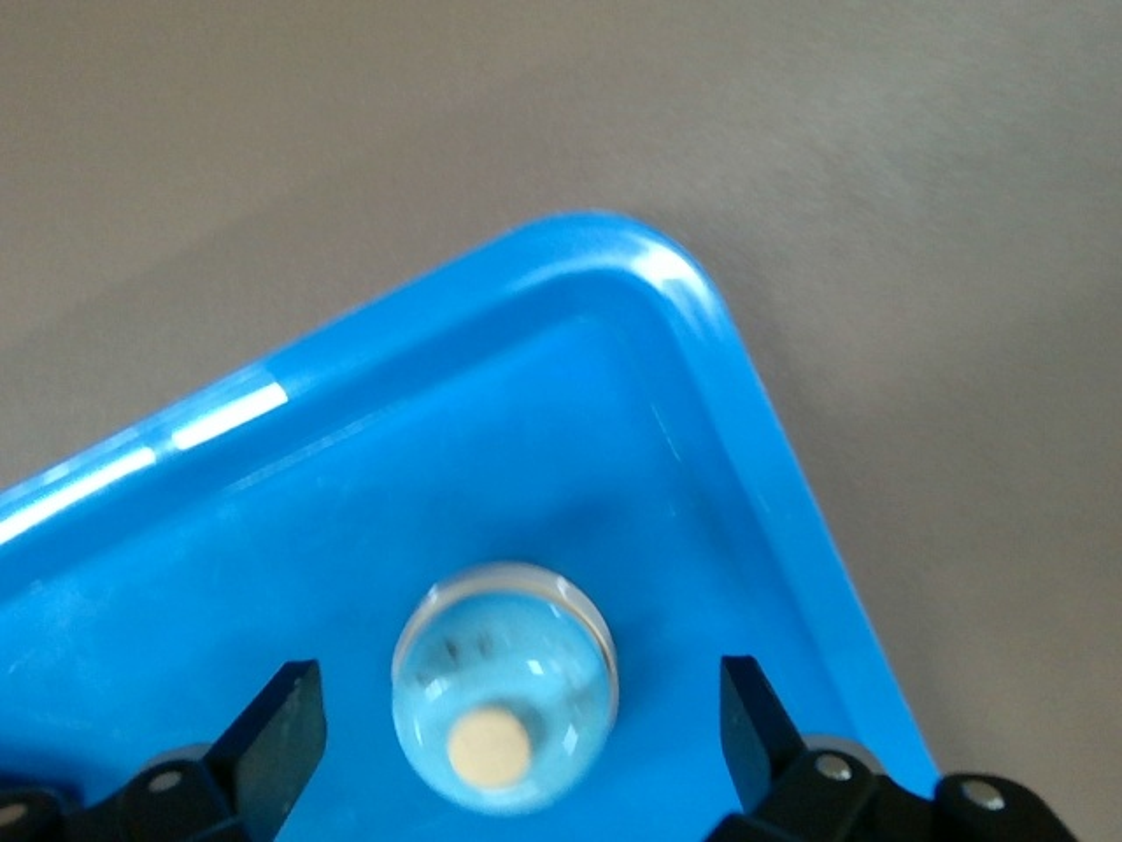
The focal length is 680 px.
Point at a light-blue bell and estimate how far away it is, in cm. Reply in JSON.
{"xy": [505, 685], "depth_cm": 16.8}
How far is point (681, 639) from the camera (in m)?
0.203
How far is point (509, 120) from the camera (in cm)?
18.9
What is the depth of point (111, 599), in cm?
20.6
